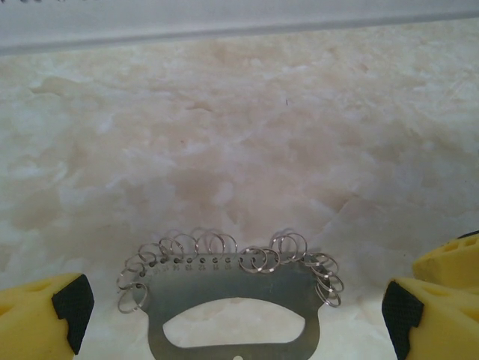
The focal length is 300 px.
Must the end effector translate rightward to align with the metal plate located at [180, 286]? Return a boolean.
false
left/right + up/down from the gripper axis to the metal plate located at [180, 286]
42 mm left and 96 mm down
